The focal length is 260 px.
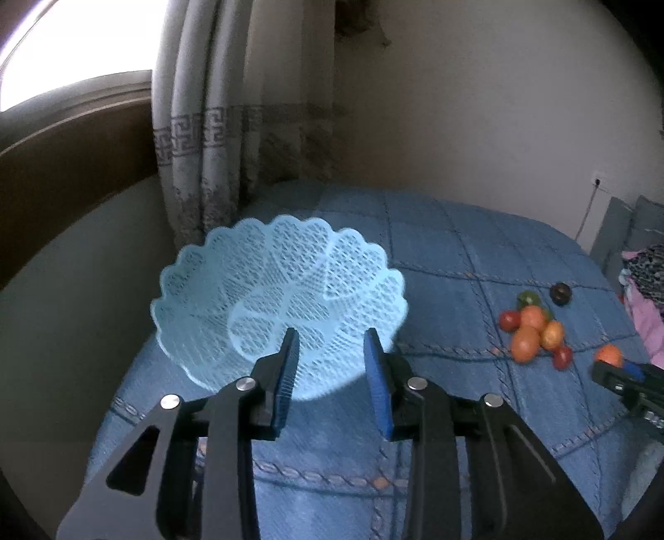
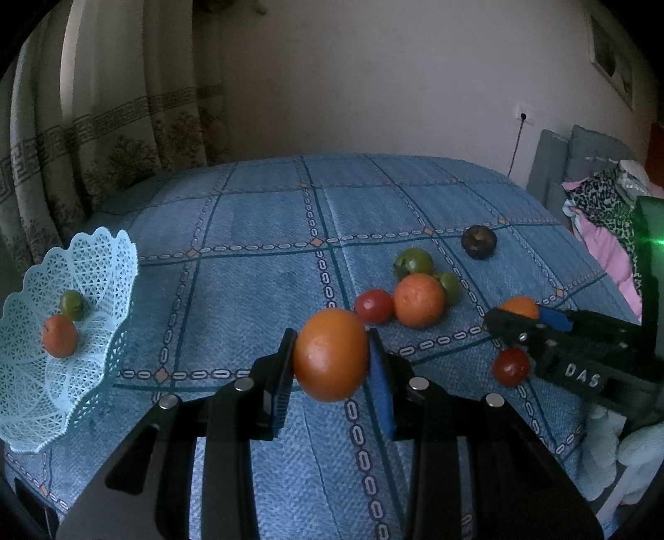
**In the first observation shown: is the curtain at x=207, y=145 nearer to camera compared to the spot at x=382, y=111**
yes

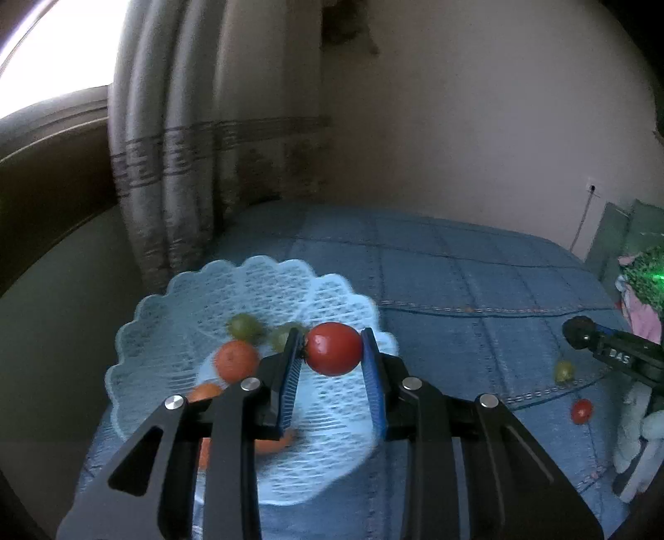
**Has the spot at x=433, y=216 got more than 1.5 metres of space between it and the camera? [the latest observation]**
no

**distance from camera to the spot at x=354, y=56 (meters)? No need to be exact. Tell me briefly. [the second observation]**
About 0.78 metres.

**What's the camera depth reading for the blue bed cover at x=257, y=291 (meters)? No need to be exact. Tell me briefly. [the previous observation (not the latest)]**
Roughly 0.20 metres from the viewpoint.

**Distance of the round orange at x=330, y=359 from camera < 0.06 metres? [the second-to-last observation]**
no

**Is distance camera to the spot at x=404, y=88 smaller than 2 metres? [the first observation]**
yes

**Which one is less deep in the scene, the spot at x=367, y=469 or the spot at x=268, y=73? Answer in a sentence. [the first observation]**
That's the spot at x=367, y=469.

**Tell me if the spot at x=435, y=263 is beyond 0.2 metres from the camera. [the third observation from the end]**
yes

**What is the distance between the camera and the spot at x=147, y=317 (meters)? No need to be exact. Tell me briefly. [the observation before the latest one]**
Depth: 0.17 metres.

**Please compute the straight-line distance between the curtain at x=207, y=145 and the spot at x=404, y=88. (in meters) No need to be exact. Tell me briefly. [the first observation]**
approx 1.04 metres

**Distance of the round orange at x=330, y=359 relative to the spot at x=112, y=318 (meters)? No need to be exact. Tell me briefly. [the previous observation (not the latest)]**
Around 0.20 metres, point to point.

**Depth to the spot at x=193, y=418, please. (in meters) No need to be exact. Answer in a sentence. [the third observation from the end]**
It's about 0.06 metres away.

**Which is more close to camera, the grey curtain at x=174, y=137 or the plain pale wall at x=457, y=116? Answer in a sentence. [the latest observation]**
It's the grey curtain.

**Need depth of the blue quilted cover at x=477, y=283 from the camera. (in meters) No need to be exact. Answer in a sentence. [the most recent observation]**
I'd say 0.33 metres.

